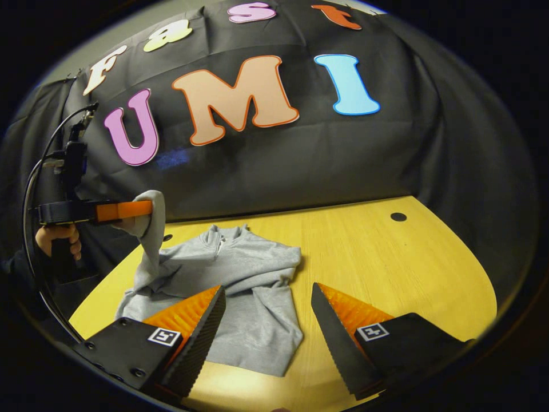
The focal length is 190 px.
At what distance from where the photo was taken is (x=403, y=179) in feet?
1.871

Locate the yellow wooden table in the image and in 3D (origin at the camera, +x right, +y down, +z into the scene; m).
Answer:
(390,269), at (0.257, 0.154, 0.323)

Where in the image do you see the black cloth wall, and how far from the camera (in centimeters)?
(298, 160), 58.4 centimeters

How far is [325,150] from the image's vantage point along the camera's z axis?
561mm

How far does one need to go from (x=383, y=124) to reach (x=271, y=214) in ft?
1.837

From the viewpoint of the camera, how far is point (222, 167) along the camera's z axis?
0.610 m

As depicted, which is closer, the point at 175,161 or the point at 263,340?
the point at 263,340

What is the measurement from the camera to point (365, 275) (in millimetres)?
329

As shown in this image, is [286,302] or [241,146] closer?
[286,302]

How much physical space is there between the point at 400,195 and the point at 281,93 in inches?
23.93

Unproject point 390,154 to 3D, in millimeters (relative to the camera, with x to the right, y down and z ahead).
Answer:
(413, -207, 535)

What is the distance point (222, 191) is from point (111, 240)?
703 mm

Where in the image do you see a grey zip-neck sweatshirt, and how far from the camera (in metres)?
[247,280], 0.327 metres

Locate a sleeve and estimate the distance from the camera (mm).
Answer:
(150, 240), 277 mm

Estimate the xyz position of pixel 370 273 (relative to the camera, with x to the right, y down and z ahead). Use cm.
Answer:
(20.9, 16.2, 33.0)

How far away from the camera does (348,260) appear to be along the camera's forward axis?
385 mm

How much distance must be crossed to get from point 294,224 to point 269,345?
42.1 cm

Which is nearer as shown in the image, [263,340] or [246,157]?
[263,340]

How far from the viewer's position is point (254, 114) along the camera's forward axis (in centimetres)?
52.4

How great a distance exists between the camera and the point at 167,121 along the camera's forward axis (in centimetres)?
50.9

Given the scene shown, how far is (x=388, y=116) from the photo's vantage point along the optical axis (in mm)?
480

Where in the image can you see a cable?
(25, 206)
